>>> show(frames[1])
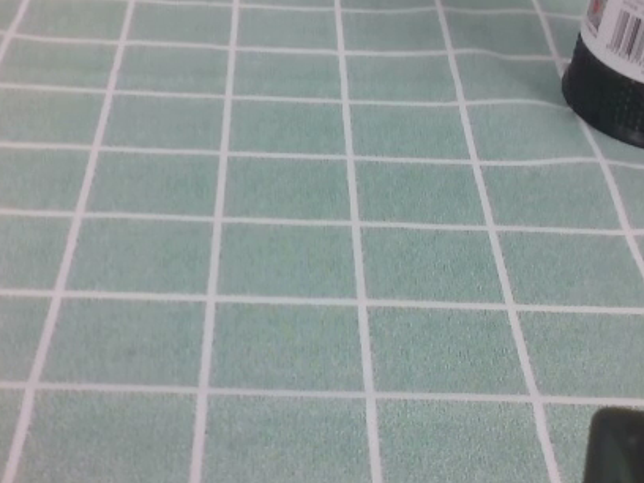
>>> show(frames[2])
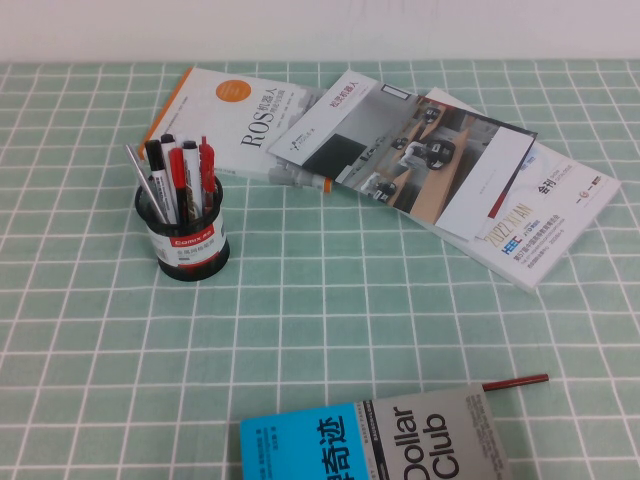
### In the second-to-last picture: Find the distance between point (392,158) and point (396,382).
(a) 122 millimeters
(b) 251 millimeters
a

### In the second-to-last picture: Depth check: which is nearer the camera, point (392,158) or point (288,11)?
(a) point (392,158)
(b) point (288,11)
a

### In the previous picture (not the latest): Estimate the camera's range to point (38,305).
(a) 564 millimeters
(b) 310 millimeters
b

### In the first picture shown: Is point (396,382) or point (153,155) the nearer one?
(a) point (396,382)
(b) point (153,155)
a

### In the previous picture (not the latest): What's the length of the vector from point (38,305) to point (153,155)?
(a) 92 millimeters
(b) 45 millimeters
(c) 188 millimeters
a

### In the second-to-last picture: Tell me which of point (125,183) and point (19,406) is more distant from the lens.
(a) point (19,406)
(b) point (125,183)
b

